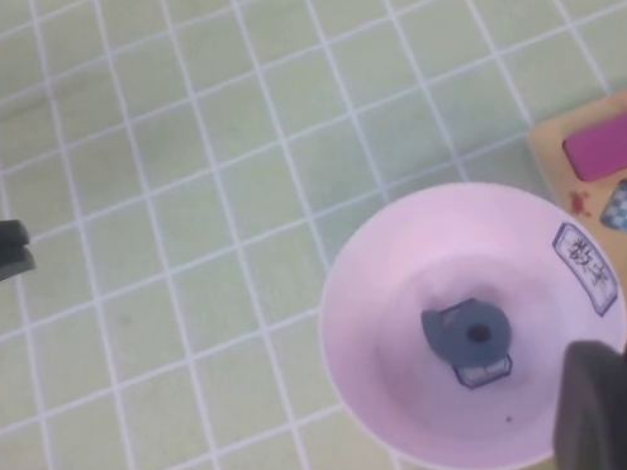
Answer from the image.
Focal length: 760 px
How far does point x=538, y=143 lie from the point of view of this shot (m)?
0.385 m

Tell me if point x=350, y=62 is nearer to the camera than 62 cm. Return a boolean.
True

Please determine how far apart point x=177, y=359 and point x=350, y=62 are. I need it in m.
0.189 m

